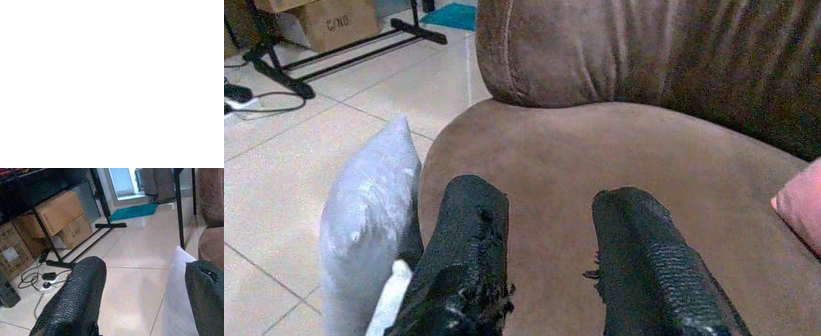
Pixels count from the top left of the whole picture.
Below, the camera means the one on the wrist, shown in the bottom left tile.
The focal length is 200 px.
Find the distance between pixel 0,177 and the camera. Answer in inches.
50.8 in
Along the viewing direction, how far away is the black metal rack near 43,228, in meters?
1.402 m
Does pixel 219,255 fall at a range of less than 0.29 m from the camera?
no
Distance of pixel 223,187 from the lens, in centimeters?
59.8 cm
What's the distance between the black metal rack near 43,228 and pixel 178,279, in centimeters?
110.1 cm
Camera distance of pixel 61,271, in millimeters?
1489 mm
